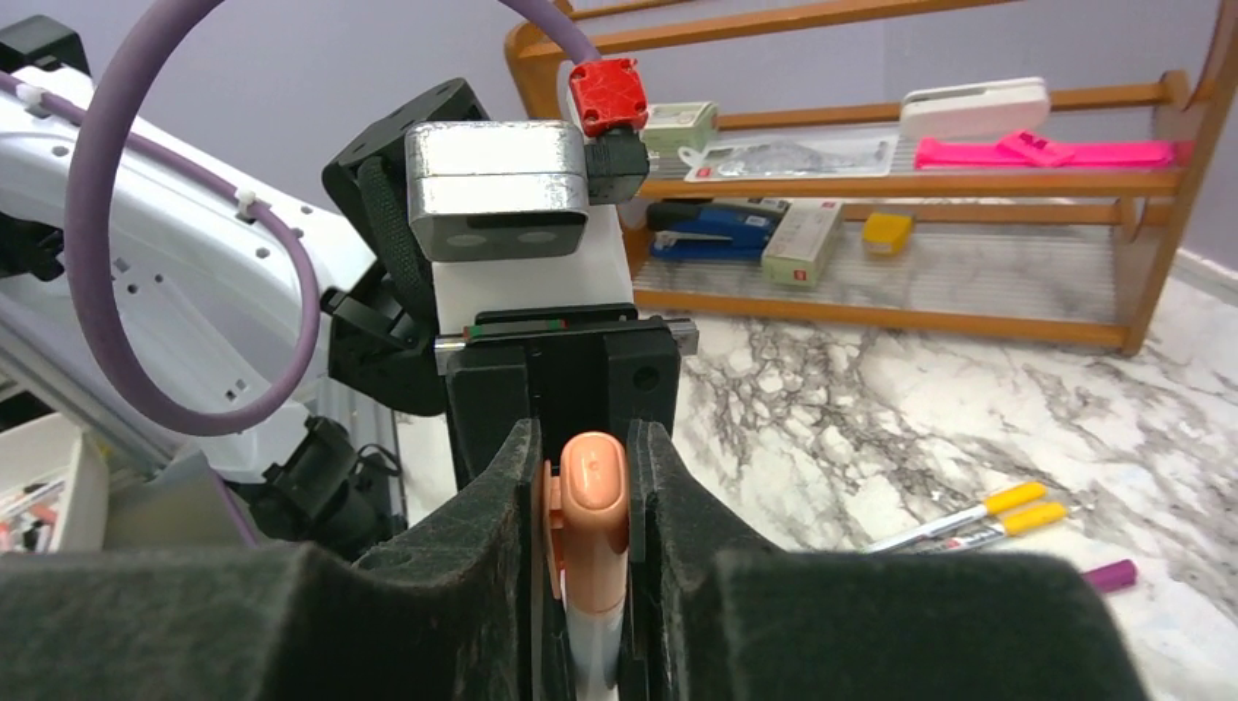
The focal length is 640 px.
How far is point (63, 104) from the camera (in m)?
0.28
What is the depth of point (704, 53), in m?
0.74
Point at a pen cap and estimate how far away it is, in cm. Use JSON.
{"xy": [590, 466], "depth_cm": 12.4}
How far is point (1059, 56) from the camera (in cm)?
60.0
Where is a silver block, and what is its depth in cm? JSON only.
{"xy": [497, 171], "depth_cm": 14.3}
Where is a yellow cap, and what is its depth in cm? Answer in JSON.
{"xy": [1029, 489], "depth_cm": 43.5}
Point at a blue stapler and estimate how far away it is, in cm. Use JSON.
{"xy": [707, 230], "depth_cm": 70.8}
